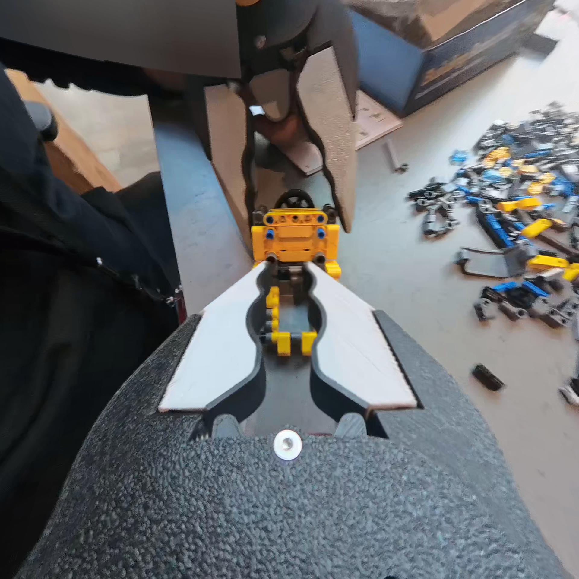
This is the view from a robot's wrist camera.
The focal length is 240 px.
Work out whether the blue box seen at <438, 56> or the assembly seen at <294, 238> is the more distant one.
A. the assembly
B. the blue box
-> B
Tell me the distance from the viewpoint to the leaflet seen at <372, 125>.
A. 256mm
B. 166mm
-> A
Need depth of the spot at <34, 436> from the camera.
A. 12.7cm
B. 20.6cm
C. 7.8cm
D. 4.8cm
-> A
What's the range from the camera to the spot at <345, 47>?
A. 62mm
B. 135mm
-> B
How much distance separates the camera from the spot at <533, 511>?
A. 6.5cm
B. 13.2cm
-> B
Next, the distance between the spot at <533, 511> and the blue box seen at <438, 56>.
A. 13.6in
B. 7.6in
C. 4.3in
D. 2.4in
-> A
